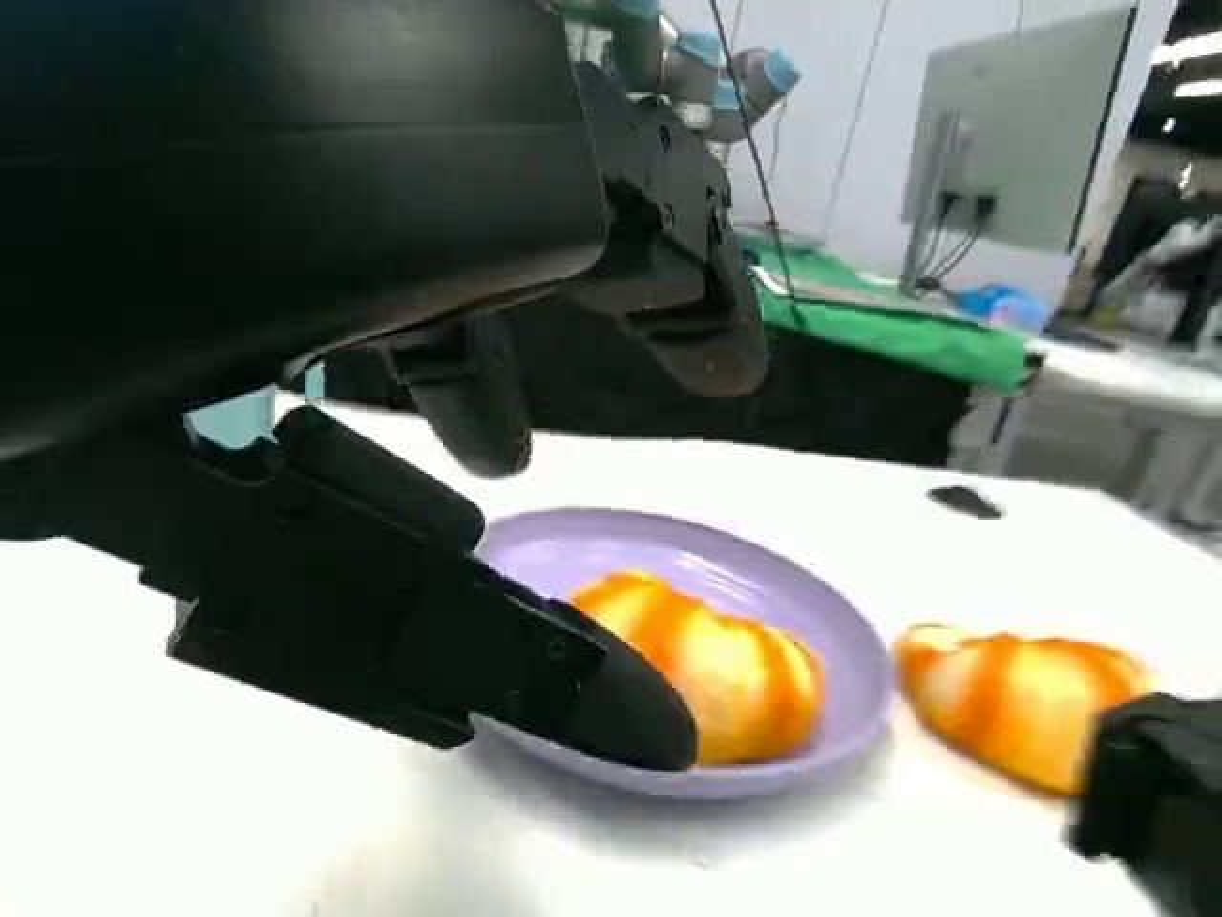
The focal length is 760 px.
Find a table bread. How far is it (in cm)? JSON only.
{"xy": [1022, 698], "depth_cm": 28.9}
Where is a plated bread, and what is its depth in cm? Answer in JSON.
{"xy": [709, 665], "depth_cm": 25.5}
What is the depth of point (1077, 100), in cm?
117.4
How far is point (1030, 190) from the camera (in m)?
1.27
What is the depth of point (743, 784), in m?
0.23
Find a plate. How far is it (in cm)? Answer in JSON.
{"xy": [650, 554], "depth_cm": 40.5}
